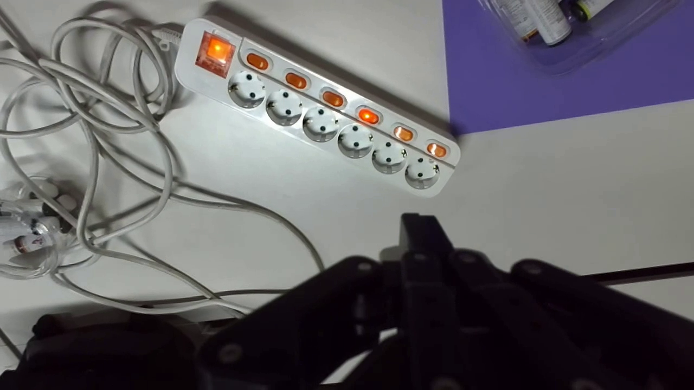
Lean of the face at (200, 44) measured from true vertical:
86 degrees
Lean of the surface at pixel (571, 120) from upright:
90 degrees
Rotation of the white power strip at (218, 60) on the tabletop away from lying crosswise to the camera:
26 degrees
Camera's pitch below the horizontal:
62 degrees
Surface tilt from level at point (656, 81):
1 degree
